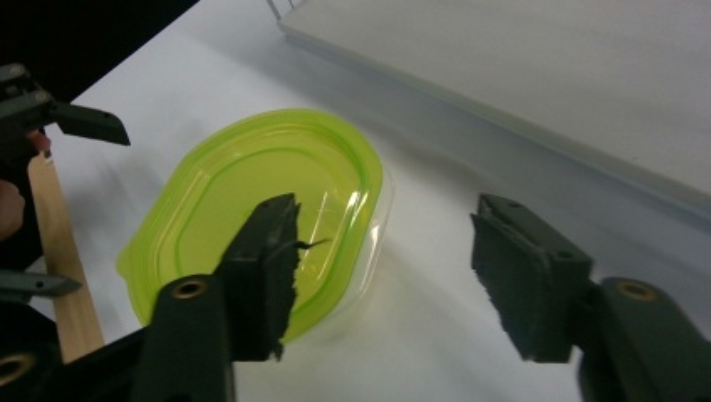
Query: What depth would a depth sensor at the camera report for the spot at (461, 339), in centimeters? Leave out the unit.
Result: 15.2
Query: Say whether the spot at (240, 71) is located less than 20 cm from the camera that shot this. True or false?
Result: false
Query: distance from camera to the spot at (101, 168), in centimeters? Leave out the unit.
Result: 30.8
Query: dist the spot at (207, 72) to the spot at (461, 339), in centimeters? Leave out the unit.
Result: 30.7
Query: What is the depth value of the spot at (567, 51), in centimeters? Leave out the unit.
Result: 18.8
